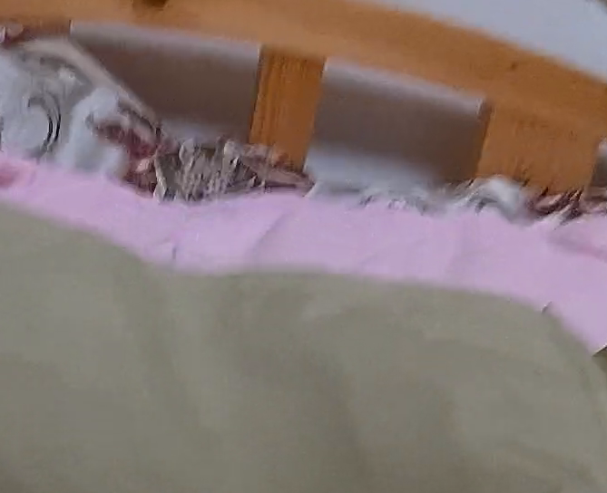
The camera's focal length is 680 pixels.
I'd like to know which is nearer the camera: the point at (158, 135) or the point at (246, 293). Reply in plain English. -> The point at (246, 293) sits closer.
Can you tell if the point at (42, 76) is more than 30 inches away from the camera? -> no
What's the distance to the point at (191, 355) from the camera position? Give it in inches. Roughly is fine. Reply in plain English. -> I'd estimate 9 inches.
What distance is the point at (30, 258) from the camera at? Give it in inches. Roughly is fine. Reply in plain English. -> The point at (30, 258) sits about 9 inches away.
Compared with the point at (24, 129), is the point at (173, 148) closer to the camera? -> no
